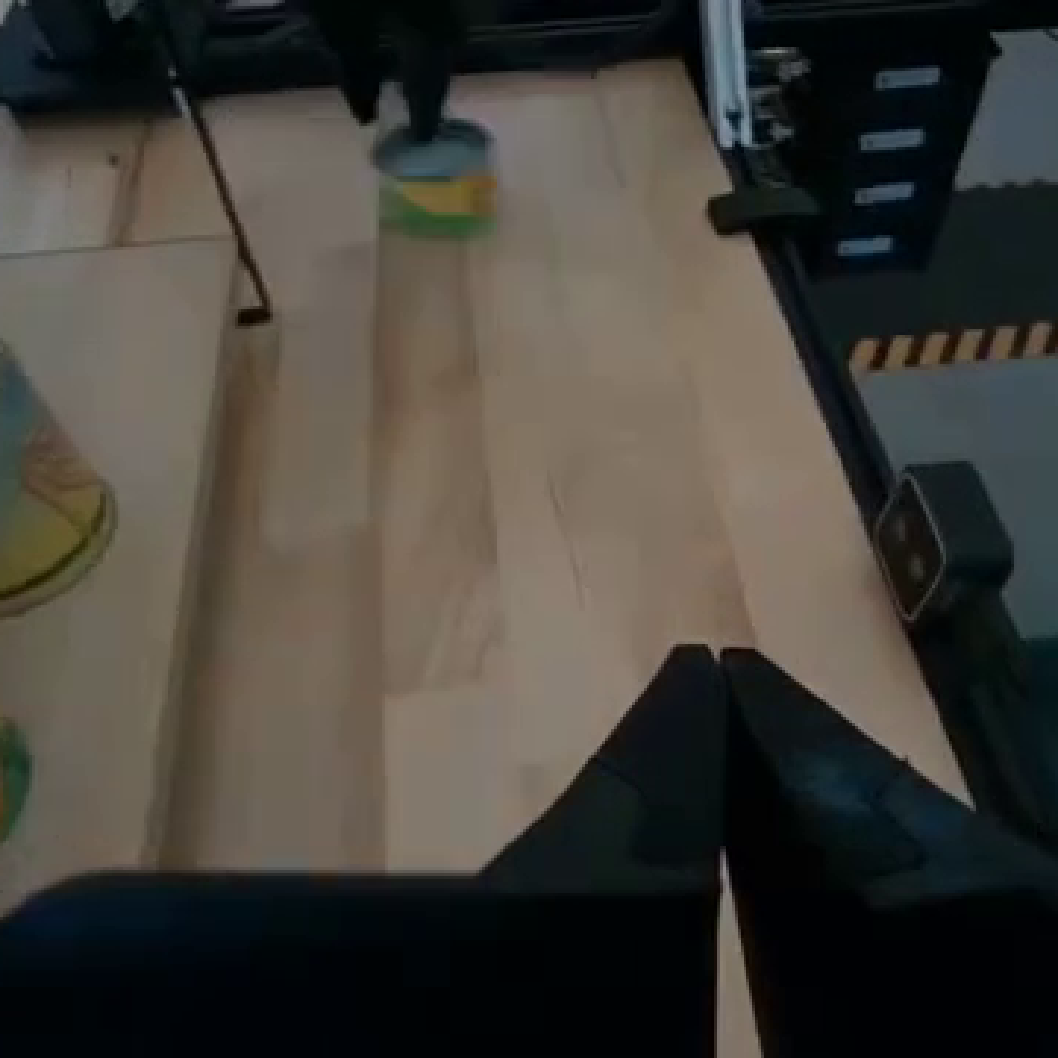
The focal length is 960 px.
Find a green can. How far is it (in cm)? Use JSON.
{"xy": [433, 174], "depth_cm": 48.9}
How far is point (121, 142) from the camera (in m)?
0.567
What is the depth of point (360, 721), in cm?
34.1
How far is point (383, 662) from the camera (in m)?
0.355
